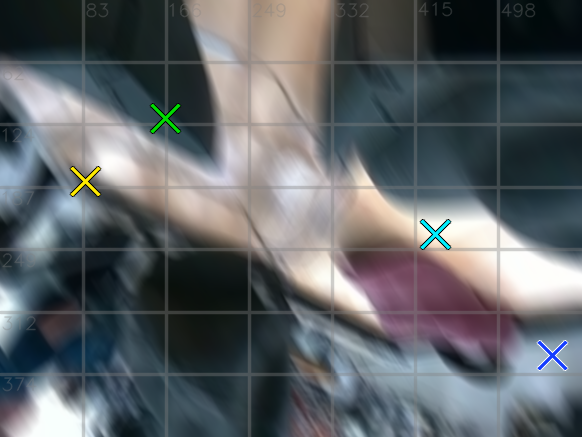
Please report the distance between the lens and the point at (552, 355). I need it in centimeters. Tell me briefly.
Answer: 273.1 centimetres.
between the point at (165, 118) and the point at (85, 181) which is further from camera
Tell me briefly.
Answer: The point at (85, 181) is farther.
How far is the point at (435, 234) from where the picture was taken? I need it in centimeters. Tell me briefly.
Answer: About 40.8 centimetres from the camera.
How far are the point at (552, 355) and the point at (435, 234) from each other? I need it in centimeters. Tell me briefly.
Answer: approx 302.3 centimetres
